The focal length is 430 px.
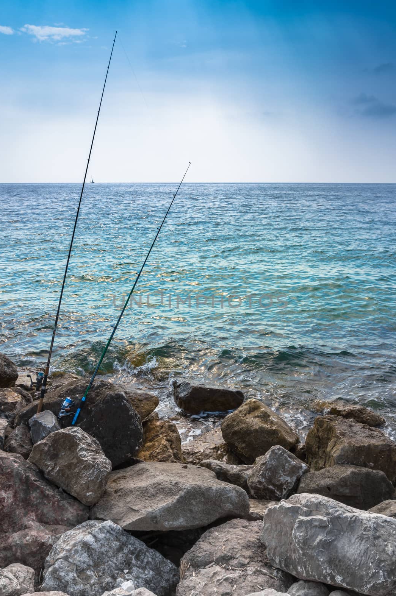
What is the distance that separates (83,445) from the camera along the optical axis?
10.3ft

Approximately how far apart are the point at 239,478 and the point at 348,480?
3.10 feet

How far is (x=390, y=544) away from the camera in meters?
2.27

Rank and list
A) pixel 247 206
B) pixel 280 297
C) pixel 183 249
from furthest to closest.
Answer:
pixel 247 206
pixel 183 249
pixel 280 297

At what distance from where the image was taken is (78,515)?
297cm

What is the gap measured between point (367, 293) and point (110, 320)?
6.92m

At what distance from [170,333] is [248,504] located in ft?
19.3

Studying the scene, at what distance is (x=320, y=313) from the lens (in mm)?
10141

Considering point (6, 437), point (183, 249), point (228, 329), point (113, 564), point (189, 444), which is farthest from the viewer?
point (183, 249)

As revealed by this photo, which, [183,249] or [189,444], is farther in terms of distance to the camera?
[183,249]

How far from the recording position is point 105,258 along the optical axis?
1654 cm

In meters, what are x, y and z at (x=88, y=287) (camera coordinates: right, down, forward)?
(-3.19, -0.32, 12.47)

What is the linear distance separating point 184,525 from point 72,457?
0.92 metres

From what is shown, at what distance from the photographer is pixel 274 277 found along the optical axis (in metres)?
13.5

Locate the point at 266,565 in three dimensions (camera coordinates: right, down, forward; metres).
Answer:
(0.41, 1.60, 2.56)

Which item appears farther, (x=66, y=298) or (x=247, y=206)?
(x=247, y=206)

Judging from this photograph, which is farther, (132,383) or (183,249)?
(183,249)

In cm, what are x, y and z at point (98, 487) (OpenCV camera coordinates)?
(-70, 134, 301)

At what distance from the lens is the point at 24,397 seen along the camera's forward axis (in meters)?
5.01

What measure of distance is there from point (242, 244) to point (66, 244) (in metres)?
7.98

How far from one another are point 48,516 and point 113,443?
89cm

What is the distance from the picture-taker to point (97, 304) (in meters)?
10.8

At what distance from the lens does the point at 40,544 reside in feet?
8.86
